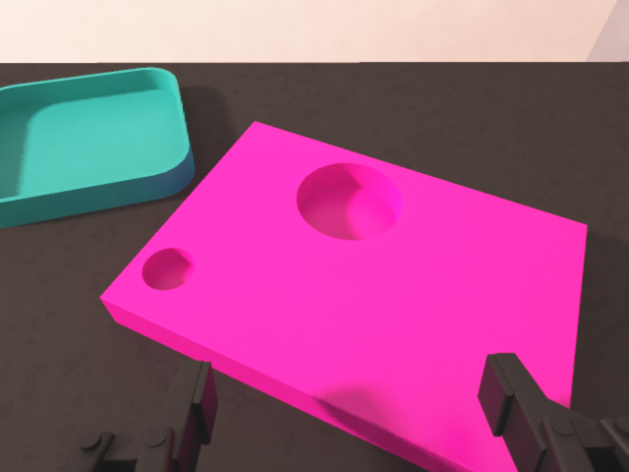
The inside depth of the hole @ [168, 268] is 0.9 cm.
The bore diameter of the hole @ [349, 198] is 4.9 cm.
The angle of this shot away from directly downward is 39°.
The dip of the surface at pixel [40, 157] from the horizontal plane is 0°.
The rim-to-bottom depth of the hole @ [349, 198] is 1.5 cm.
